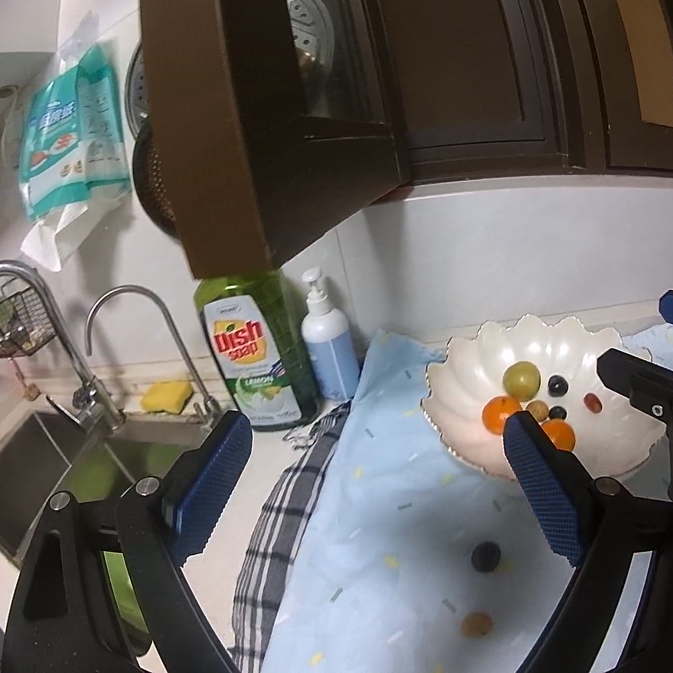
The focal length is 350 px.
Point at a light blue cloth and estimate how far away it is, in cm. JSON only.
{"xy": [382, 530], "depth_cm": 28.6}
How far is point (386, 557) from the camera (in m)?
0.259
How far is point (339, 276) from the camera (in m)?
0.458
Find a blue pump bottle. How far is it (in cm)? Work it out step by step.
Position in the image: (327, 339)
Edge pixels: (304, 343), (349, 329)
Size in pixels = sqrt((349 - 304)**2 + (343 - 329)**2) = 47 px
Real size ~ 5.7 cm
Depth = focal length * real size / size in pixels = 350 * 5.7 / 47 = 42.4 cm
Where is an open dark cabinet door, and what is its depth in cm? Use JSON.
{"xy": [267, 102], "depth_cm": 14.1}
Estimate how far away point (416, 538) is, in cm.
27.3
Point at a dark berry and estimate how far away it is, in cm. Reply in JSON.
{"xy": [485, 556], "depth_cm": 23.2}
